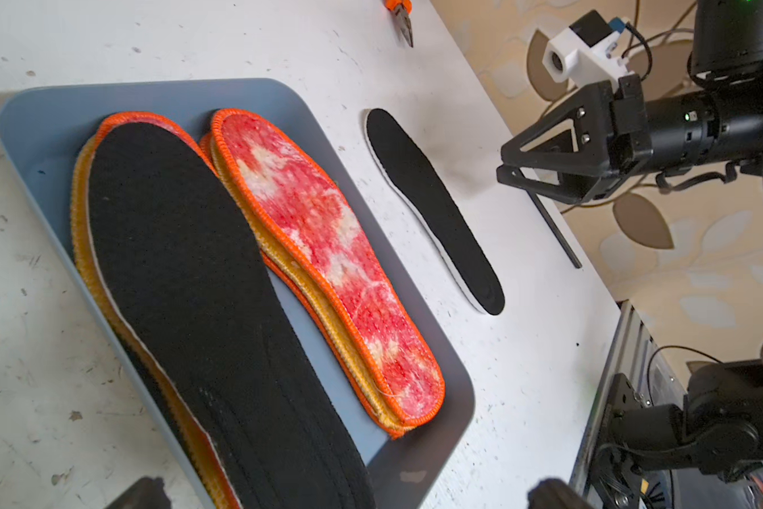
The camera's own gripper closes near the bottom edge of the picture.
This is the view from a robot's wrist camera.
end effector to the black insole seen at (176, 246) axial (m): 0.114
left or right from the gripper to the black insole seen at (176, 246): left
